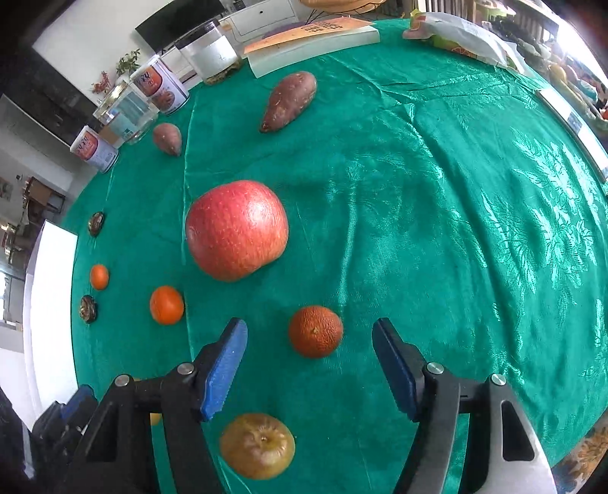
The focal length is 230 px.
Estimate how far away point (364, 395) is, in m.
0.128
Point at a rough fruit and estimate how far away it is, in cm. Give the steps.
Position in the image: (315, 331)
Endpoints: (288, 332), (343, 332)
Span in the image = 343 - 288 = 55 px
True span ~ 3.2 cm
Depth = focal length * true span / span in the image = 230 * 3.2 / 55 = 13.4 cm
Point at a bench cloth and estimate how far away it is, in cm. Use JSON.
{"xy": [437, 183], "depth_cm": 15.1}
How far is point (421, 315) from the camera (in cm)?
13.2
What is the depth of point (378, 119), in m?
0.181
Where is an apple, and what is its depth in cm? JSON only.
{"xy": [236, 230], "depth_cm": 12.2}
